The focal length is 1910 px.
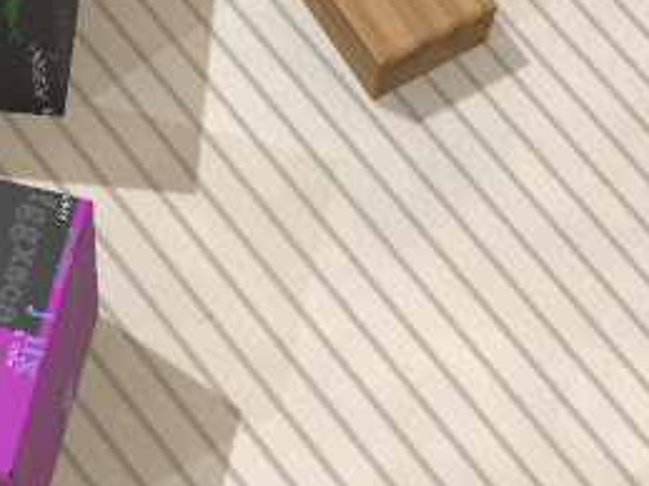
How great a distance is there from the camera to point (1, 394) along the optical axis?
1.411 ft

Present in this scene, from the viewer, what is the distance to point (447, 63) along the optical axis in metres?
0.559

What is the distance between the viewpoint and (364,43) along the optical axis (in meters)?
0.534

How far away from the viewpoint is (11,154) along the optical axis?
0.535 metres

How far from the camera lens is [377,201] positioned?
1.770 ft
